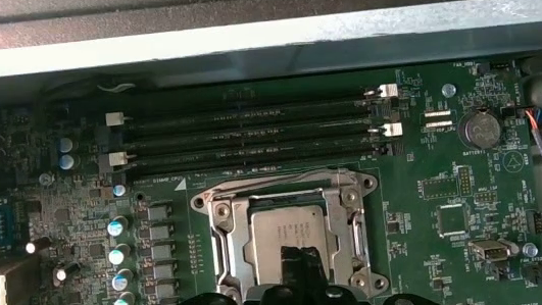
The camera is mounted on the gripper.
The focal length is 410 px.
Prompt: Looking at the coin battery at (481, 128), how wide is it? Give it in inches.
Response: about 0.9 inches

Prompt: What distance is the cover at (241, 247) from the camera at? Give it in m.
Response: about 0.214 meters

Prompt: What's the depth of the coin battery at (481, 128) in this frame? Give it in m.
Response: about 0.223 meters

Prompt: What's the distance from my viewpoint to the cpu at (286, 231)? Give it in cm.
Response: about 21.4 centimeters

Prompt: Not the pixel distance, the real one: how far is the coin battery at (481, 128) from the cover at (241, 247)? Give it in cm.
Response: about 14.7 centimeters

